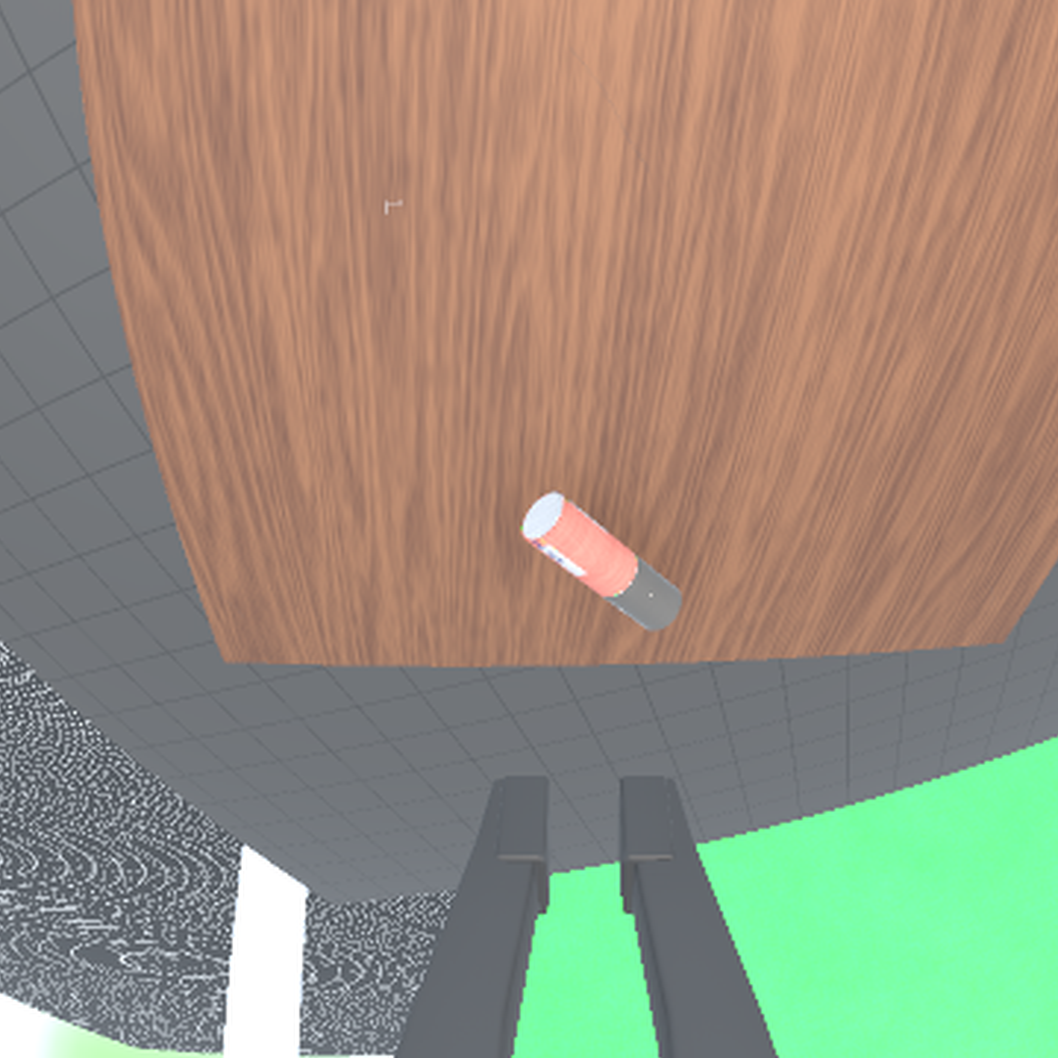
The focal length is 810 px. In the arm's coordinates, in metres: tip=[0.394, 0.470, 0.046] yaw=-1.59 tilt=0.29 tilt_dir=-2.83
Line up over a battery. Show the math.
Battery: pixel (601, 562)
Going straight down, the gripper lands at: (558, 562)
Gap right in the picture ≈ 0.010 m
Gap up in the picture ≈ 0.003 m
Picture right, in the arm's axes = (cos(yaw), sin(yaw)) = (cos(-1.59), sin(-1.59)) = (-0.019, -1.000)
Picture up, in the arm's axes = (-sin(yaw), cos(yaw)) = (1.000, -0.019)
Move = gap right * picture right + gap up * picture up = 0.010 * (-0.019, -1.000) + 0.003 * (1.000, -0.019) = (0.003, -0.010) m
Target = tip + move = (0.394, 0.470) + (0.003, -0.010) = (0.397, 0.460) m
Length of the move = sqrt(0.003^2 + (-0.010)^2) = 0.010 m
Already lined up (within 0.02 m)? 0.010 < 0.02, so yes
